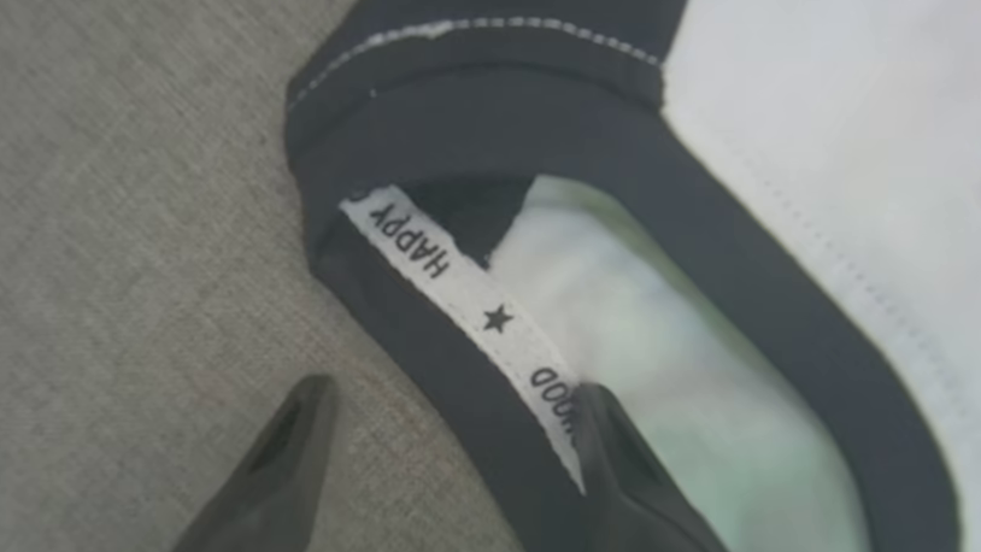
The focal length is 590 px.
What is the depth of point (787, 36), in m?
0.088
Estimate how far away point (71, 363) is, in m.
0.102
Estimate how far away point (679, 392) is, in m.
0.098
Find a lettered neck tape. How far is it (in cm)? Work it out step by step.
Location: (417, 246)
Edges: (373, 190), (574, 426)
Apparent size = sqrt((574 - 373)**2 + (426 - 190)**2) = 310 px
Physical size ~ 5.0 cm
Depth = focal length * physical size / apparent size = 590 * 5.0 / 310 = 9.5 cm
